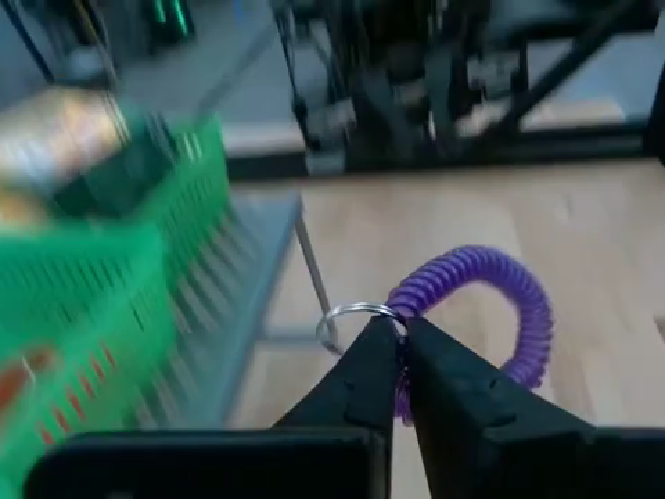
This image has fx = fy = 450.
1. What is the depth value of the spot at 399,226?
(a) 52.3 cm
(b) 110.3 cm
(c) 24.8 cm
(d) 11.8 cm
(a) 52.3 cm
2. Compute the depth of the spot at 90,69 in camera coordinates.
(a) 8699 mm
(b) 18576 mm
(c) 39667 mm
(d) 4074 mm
(d) 4074 mm
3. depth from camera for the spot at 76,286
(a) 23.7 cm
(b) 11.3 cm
(a) 23.7 cm
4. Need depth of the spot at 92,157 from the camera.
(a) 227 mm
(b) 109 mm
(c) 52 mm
(a) 227 mm
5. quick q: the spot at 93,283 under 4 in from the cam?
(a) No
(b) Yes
(a) No
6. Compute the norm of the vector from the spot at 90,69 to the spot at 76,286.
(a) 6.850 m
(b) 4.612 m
(b) 4.612 m
